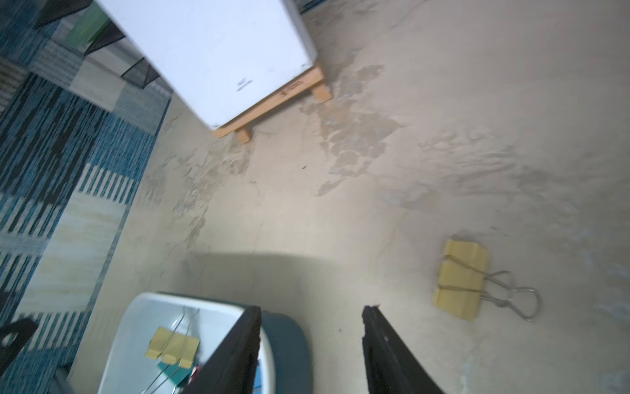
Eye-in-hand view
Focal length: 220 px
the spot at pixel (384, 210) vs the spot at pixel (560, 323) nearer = spot at pixel (560, 323)
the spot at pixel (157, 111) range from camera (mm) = 702
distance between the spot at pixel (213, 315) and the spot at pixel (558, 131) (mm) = 386
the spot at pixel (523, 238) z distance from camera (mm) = 163
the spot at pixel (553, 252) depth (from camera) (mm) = 153
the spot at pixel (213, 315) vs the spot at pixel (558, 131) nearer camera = spot at pixel (558, 131)
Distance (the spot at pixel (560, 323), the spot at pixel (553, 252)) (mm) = 42
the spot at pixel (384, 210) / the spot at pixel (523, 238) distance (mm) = 104
